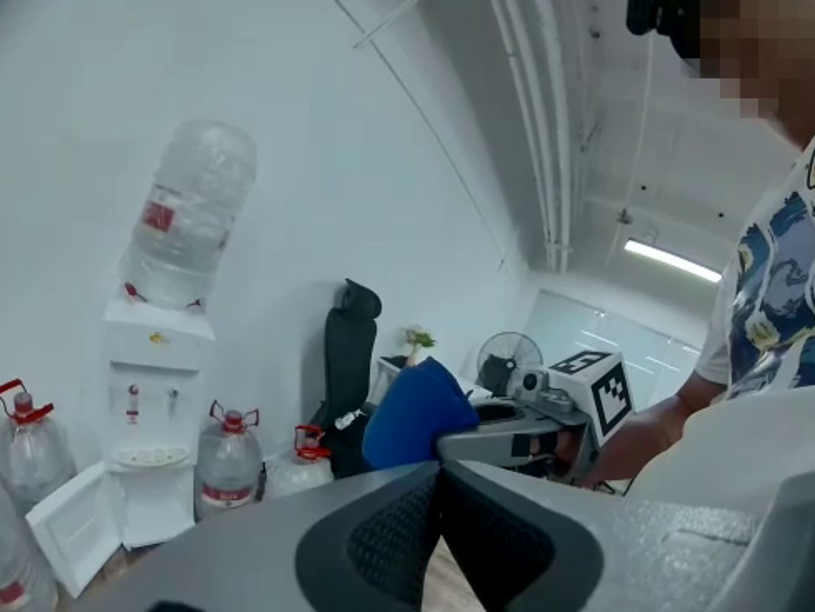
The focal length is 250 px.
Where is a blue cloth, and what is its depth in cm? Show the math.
Pixel: (427, 404)
Endpoints: (365, 456), (456, 383)
Size in pixels = √((456 - 365)² + (456 - 383)²) = 117 px
Actual size ≈ 8.9 cm
Depth = focal length × actual size / size in pixels = 250 × 8.9 / 117 = 19.0 cm
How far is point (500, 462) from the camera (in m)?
0.18
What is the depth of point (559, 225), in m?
2.71
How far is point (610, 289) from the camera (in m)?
3.48
